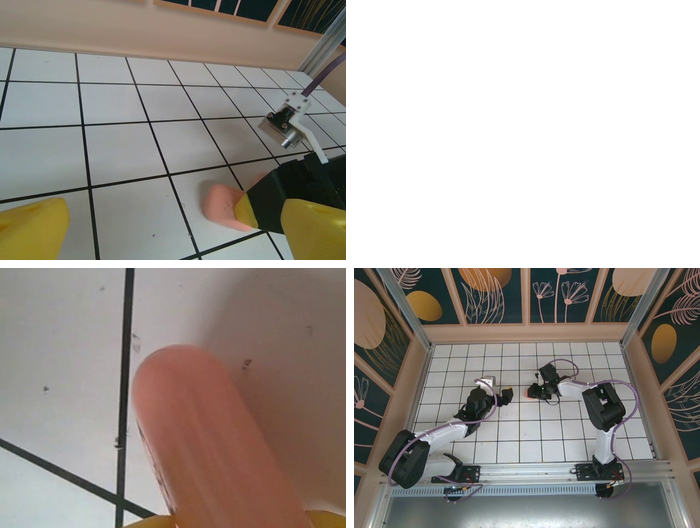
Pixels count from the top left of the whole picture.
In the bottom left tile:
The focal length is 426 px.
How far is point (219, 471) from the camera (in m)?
0.084
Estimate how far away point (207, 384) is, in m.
0.095
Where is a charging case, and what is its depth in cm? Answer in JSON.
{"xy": [220, 473], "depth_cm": 8.4}
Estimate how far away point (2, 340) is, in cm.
17.3
